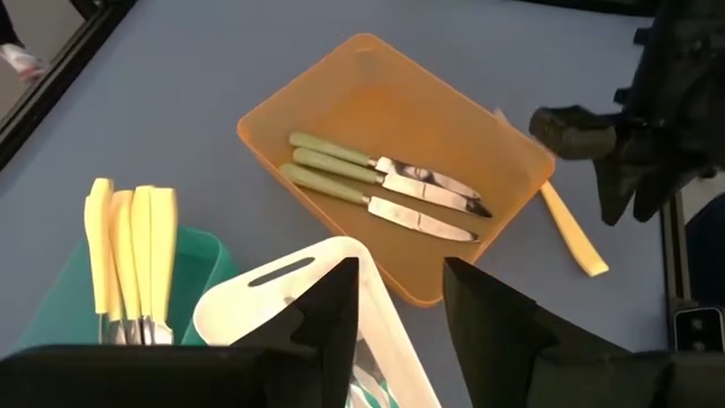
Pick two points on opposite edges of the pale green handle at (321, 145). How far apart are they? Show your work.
Physical size ≈ 9.2 cm
Edges: (291, 137), (369, 159)
Size in the image = sqrt((369 - 291)^2 + (159 - 137)^2) = 81 px
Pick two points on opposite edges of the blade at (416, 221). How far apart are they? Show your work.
Physical size ≈ 10.9 cm
Edges: (370, 203), (470, 242)
Size in the image = sqrt((470 - 370)^2 + (242 - 203)^2) = 107 px
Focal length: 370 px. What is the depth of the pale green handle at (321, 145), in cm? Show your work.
Distance = focal length * physical size / size in the image = 370 * 9.2 / 81 = 42.0 cm
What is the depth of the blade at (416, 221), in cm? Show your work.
Distance = focal length * physical size / size in the image = 370 * 10.9 / 107 = 37.7 cm
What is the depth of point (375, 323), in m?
0.276
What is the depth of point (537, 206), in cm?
38.5
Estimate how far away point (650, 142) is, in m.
0.250
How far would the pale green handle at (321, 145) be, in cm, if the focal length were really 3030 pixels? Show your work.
Distance = focal length * physical size / size in the image = 3030 * 9.2 / 81 = 344.1 cm
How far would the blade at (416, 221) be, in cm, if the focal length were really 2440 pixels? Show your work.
Distance = focal length * physical size / size in the image = 2440 * 10.9 / 107 = 248.6 cm
